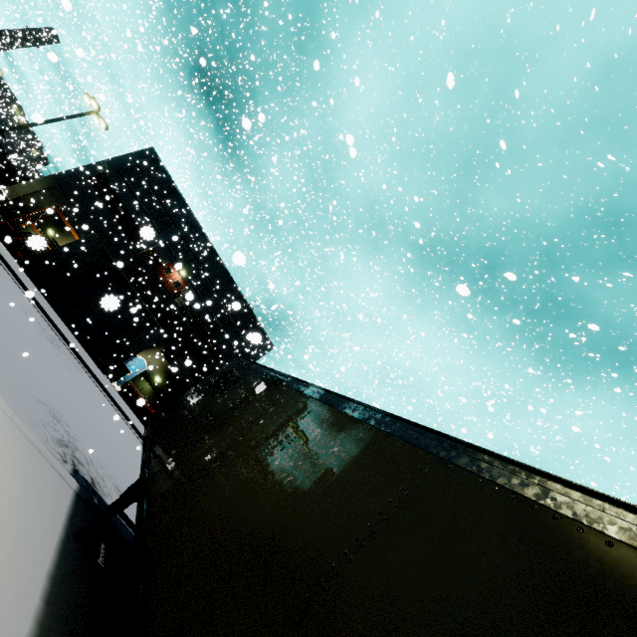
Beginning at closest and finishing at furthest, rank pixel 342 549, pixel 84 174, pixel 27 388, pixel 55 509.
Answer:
pixel 342 549, pixel 55 509, pixel 27 388, pixel 84 174

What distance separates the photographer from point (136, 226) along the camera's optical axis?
3178cm

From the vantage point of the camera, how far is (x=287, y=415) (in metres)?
4.52

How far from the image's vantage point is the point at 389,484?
257 centimetres

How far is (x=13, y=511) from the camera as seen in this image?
3.99 m

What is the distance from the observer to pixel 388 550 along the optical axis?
2.09 metres

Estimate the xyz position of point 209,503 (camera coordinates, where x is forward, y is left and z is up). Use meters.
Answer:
(3.57, 1.22, -2.07)

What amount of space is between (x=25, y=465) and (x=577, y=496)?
697 cm

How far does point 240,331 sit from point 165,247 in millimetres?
11811

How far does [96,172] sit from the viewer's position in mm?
30094

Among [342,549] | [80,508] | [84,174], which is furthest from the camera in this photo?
[84,174]

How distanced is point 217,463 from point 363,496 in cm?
248

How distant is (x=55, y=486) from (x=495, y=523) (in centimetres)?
675

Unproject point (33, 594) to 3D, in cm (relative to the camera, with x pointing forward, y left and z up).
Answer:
(337, 301, -292)

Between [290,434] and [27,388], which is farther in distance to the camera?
[27,388]

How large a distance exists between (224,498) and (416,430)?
2.23m

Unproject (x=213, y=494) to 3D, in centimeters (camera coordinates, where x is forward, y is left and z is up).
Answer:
(369, 122, -203)

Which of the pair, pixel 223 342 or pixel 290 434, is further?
pixel 223 342

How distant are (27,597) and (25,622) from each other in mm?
302

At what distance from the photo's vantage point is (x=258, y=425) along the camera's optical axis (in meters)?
4.70

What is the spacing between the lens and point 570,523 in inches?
68.4

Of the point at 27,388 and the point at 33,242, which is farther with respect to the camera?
the point at 27,388

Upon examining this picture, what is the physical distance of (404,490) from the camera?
2.45 metres
